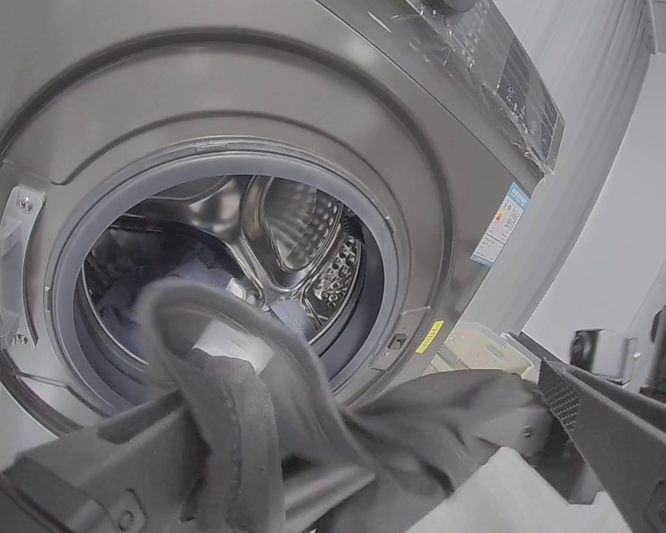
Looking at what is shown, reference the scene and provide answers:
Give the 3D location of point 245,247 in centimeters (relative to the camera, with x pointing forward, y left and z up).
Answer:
(55.5, 15.8, 3.2)

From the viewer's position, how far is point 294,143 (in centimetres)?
21.1

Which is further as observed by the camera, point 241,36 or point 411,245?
point 411,245

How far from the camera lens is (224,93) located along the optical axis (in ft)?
0.57

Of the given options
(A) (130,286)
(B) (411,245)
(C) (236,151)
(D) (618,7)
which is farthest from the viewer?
(D) (618,7)

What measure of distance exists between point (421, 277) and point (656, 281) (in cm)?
242.2

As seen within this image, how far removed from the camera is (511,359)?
3.040 ft

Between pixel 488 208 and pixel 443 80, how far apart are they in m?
0.17

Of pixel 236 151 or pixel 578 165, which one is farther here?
pixel 578 165

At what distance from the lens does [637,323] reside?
1.52 m

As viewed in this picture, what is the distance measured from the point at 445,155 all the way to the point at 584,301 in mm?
2392

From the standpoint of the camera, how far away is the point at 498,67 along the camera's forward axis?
0.729 feet

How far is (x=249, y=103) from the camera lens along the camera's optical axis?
18.4 centimetres

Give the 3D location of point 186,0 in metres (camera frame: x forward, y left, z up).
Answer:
(0.127, 0.092, 0.143)

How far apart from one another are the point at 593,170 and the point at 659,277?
3.104 feet

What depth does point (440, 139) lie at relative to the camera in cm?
24.6

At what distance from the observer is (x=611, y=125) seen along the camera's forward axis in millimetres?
1414
